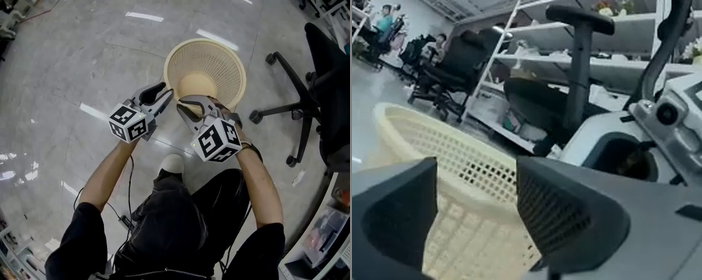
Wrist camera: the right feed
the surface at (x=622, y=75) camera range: 1.54 m
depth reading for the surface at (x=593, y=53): 2.27 m
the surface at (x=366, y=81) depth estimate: 1.36 m
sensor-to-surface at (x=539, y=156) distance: 0.86 m
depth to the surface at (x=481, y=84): 2.47 m
